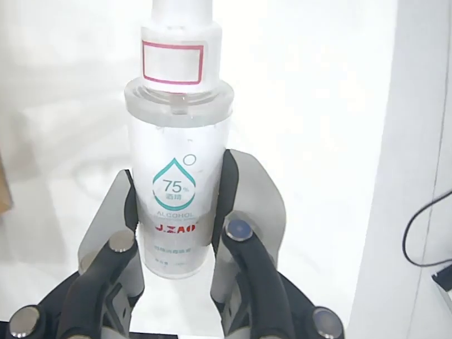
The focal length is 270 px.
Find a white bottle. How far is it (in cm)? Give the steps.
Pixel: (180, 102)
Edge pixels: (126, 104), (233, 95)
Size in the image = √((233 - 126)² + (104 - 95)²) = 107 px
True size ≈ 3.6 cm
Distance from the camera = focal length × true size / size in the image = 270 × 3.6 / 107 = 9.1 cm
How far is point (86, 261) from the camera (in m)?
0.080
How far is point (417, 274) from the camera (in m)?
0.923
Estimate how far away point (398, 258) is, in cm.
92.0
